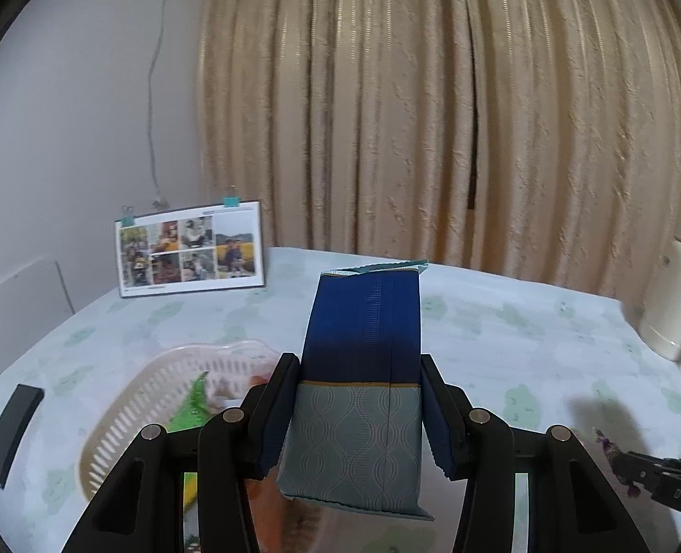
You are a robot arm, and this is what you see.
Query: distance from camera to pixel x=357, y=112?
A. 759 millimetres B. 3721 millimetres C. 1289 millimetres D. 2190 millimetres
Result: A. 759 millimetres
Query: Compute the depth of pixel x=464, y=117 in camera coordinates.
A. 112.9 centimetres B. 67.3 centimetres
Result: B. 67.3 centimetres
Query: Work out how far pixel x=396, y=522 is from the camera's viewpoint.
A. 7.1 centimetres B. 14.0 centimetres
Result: B. 14.0 centimetres
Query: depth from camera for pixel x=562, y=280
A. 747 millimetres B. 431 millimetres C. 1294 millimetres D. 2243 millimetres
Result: A. 747 millimetres
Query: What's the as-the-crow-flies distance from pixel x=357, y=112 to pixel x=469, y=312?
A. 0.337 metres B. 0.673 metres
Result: B. 0.673 metres
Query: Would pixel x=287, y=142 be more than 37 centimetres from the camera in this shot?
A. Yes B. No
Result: A. Yes
